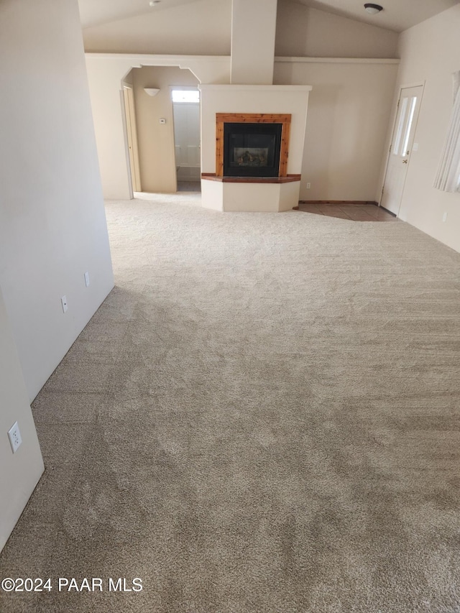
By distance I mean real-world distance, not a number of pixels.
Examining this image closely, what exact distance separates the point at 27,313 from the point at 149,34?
627cm

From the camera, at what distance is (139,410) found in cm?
223

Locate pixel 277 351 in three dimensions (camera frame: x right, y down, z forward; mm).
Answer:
(341, 323, 2818)

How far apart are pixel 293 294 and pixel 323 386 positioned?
138 cm

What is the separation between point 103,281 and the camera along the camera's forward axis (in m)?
3.49

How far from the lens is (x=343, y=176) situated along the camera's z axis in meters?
7.45

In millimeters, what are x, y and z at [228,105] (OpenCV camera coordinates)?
(-29, -3206, 6289)

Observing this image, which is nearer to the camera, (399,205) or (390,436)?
(390,436)

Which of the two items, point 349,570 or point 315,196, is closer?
point 349,570

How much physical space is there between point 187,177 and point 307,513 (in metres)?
9.51

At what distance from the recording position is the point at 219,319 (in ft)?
10.6

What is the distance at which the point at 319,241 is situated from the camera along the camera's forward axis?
17.2 feet

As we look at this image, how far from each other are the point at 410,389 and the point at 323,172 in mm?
5828

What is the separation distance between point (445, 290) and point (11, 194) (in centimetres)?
370

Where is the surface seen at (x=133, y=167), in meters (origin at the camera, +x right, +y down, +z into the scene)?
(-1.99, -2.85, 8.11)

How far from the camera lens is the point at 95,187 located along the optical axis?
3270 millimetres

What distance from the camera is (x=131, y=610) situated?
4.38 feet

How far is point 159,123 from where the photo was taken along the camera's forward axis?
311 inches

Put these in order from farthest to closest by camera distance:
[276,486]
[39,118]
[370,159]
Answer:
[370,159] > [39,118] > [276,486]

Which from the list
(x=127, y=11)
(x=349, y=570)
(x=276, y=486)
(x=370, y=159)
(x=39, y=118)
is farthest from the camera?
(x=370, y=159)

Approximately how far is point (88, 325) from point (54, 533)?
1764mm

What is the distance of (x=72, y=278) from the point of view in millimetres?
2834

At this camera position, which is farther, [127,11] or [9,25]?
[127,11]
